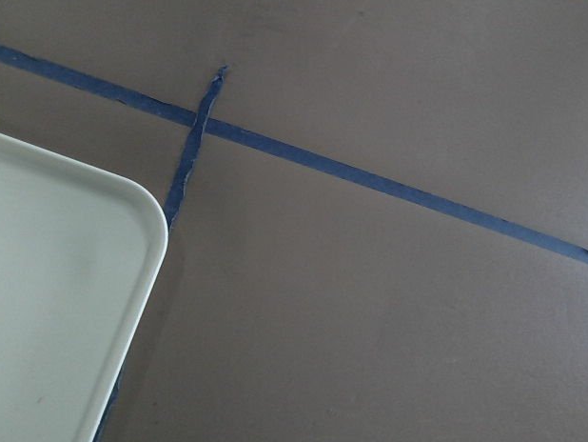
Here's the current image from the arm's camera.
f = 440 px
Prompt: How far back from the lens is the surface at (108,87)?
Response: approximately 26.4cm

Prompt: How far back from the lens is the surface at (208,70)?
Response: approximately 27.8cm

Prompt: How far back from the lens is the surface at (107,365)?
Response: approximately 24.2cm

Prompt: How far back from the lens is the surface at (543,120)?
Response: approximately 33.1cm

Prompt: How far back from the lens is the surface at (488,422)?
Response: approximately 29.5cm

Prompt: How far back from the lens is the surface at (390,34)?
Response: approximately 31.0cm

